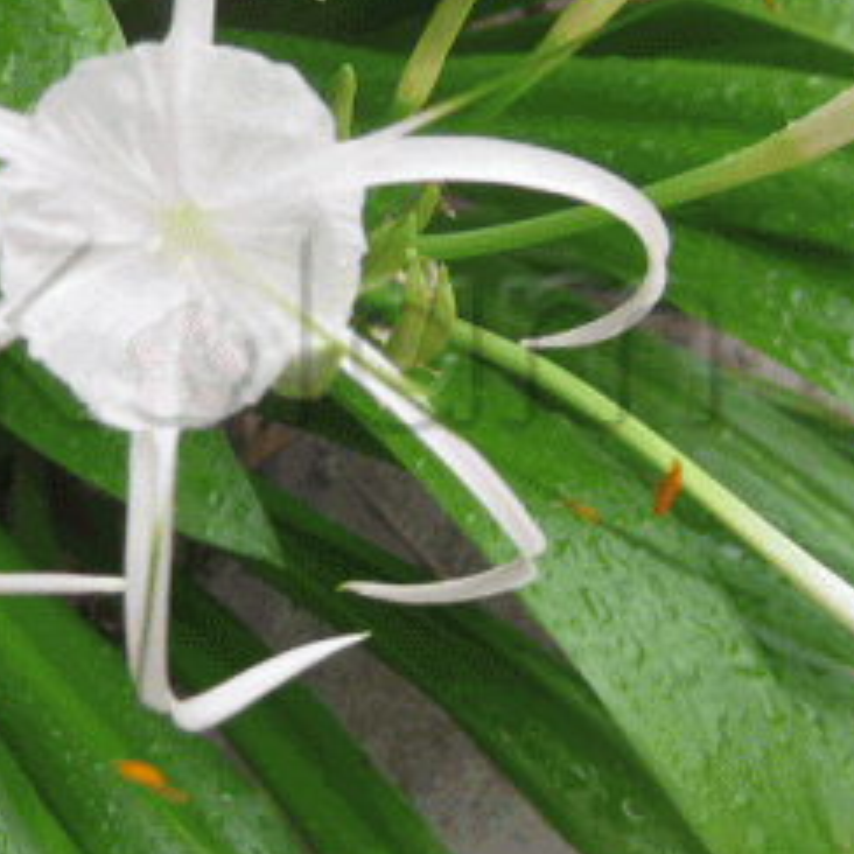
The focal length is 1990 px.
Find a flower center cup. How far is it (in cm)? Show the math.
Pixel: (176, 236)
Opposite edges: (113, 425), (236, 50)
Size in the image = √((236 − 113)² + (425 − 50)²) = 395 px
Real size ≈ 6.1 cm
Depth = focal length × real size / size in the image = 1990 × 6.1 / 395 = 30.7 cm
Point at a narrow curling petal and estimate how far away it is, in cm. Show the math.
Pixel: (526, 176)
Opposite edges: (383, 131), (666, 274)
Size in the image = √((666 − 383)² + (274 − 131)²) = 317 px
Real size ≈ 4.8 cm
Depth = focal length × real size / size in the image = 1990 × 4.8 / 317 = 30.1 cm
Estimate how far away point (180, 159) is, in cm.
30.5
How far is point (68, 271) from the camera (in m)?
0.307
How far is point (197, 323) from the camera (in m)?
0.311
